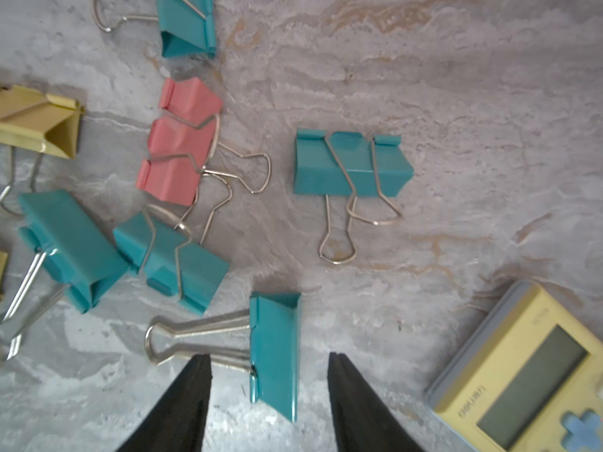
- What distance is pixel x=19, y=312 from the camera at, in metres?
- It's 0.11m away.
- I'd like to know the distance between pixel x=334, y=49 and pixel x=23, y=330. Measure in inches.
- I'd say 8in.
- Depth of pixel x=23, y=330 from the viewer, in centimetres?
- The depth is 11cm.
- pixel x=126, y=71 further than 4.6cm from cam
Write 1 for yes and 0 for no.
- 1
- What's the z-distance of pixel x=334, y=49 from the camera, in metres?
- That's 0.13m.
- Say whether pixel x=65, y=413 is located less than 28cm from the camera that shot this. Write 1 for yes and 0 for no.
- 1
